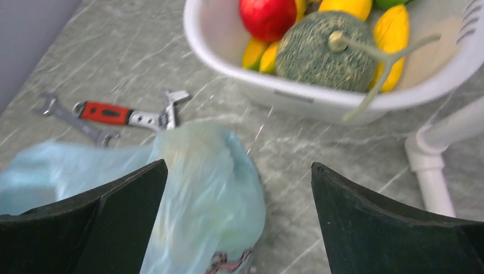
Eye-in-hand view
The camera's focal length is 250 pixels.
Tapping the red-handled wrench seen at <125, 115> on its right edge sends it which way, away from the centre or toward the centre of the image? -> Away from the centre.
To shift a zoomed-in viewing window from the grey-green lumpy ball seen at <319, 54> over to the red-handled wrench seen at <125, 115>, would the window move right or left? -> Left.
Suppose a sheet of paper hides the photo's left half. Would most of the grey-green lumpy ball seen at <319, 54> be hidden? -> No.
